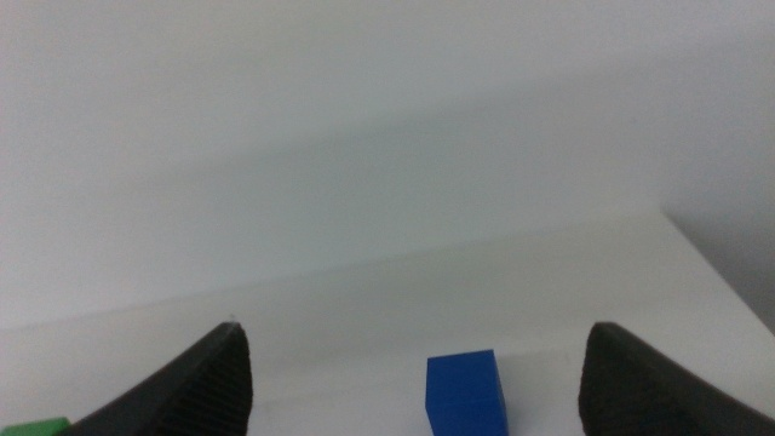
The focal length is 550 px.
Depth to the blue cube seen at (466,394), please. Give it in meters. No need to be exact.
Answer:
approx. 0.36 m
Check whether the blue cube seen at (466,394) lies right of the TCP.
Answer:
yep
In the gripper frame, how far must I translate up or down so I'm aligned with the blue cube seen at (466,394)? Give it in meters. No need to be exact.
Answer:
down 0.16 m
